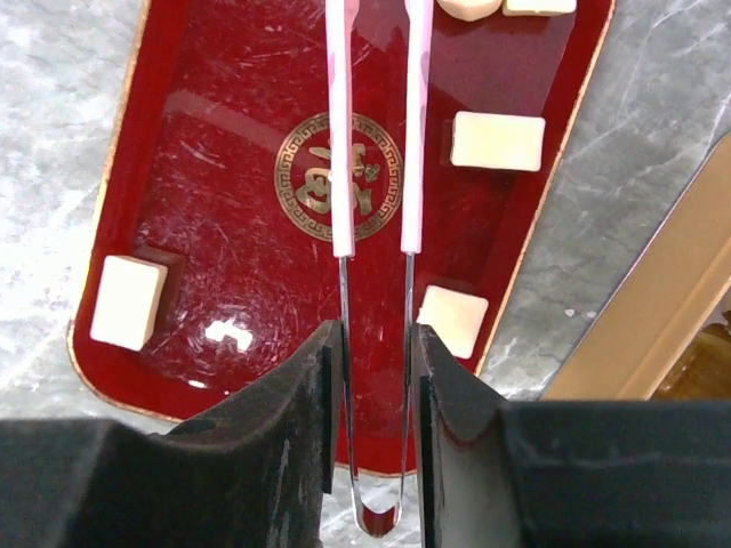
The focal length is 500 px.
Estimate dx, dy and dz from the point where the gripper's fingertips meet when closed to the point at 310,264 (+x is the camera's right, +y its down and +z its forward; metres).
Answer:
(-0.028, -0.022, 0.072)

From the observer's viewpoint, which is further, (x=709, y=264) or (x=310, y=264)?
(x=310, y=264)

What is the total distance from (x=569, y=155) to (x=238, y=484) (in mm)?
206

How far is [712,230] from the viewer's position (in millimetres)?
187

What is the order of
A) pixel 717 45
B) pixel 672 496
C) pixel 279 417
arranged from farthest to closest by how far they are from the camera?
pixel 717 45
pixel 279 417
pixel 672 496

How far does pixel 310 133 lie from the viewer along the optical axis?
210 mm

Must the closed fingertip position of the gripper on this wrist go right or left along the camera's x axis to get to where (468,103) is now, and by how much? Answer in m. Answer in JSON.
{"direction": "right", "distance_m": 0.040}

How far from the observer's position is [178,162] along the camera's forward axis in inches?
8.39

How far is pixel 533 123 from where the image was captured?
0.193m

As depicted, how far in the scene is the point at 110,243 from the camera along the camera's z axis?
209 millimetres

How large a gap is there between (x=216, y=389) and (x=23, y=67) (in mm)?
156

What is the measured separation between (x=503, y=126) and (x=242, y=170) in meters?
0.109

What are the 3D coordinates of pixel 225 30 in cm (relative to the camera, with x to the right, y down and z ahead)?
(-5.6, -9.9, 20.3)

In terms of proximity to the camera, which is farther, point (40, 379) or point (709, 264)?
point (40, 379)

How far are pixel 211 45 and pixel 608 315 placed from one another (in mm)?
208

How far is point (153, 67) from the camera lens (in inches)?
7.75

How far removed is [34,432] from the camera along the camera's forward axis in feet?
0.116

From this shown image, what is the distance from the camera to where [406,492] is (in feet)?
0.809

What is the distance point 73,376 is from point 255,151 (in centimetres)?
13.3

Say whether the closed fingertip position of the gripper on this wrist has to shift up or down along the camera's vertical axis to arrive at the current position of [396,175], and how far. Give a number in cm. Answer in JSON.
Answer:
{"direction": "up", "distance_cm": 6.0}

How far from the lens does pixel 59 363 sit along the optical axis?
0.233 m

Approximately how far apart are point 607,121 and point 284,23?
14.4cm

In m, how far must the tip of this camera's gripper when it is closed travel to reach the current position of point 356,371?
0.087

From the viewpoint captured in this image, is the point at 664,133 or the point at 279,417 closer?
the point at 279,417

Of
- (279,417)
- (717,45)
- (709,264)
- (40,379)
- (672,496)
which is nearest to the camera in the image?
(672,496)

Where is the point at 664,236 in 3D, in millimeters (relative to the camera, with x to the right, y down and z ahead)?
(135, -17, 214)

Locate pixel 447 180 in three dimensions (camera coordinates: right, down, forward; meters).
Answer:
(0.036, -0.041, 0.214)
